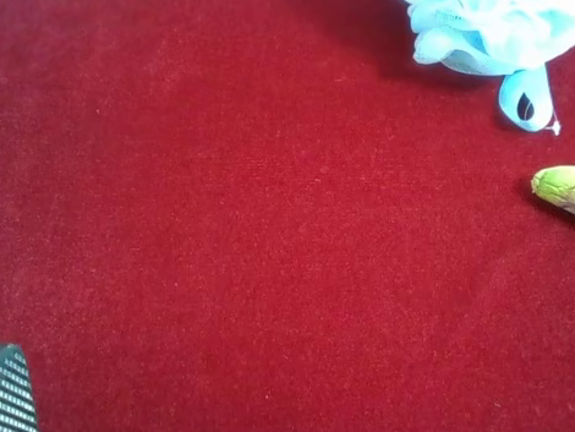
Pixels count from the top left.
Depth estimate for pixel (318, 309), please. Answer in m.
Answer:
0.399
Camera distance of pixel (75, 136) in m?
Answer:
0.458
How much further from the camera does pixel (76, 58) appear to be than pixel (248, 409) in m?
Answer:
0.125
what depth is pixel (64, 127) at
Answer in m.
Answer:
0.462
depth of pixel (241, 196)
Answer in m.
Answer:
0.438
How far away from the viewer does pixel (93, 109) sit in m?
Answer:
0.470
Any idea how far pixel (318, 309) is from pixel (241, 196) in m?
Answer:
0.085
